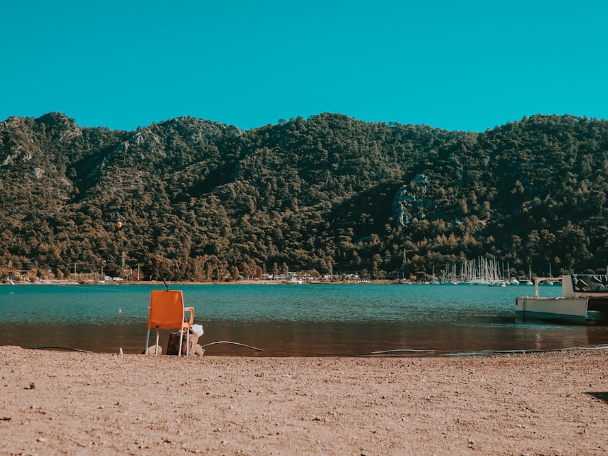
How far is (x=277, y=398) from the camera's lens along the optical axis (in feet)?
21.4

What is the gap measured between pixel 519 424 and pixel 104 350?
36.0 feet

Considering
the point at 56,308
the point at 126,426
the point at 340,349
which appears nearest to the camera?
the point at 126,426

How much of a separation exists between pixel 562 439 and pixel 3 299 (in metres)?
62.1

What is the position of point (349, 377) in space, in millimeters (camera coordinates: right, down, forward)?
(647, 2144, 8509)

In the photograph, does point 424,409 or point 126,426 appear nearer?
point 126,426

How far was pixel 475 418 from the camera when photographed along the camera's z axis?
5.67 meters

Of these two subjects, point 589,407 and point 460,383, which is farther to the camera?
point 460,383

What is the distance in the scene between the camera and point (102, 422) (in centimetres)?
513

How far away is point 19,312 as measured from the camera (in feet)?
111

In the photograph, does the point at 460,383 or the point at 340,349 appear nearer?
the point at 460,383

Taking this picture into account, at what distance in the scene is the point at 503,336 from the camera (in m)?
19.0

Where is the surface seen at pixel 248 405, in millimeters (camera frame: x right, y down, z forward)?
(-574, 1840, 6101)

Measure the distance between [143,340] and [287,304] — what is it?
2937 centimetres

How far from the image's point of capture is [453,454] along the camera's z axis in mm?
4422

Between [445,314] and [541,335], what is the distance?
12.5 metres

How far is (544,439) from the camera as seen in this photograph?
4.92 meters

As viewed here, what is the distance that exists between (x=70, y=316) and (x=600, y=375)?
26558 mm

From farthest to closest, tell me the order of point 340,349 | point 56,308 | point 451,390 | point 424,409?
point 56,308 → point 340,349 → point 451,390 → point 424,409

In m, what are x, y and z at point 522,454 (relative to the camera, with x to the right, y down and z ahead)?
(1.64, 1.70, 4.49)

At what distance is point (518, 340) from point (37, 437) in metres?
15.4

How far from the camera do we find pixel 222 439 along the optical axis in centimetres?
473

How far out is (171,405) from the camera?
19.6 ft
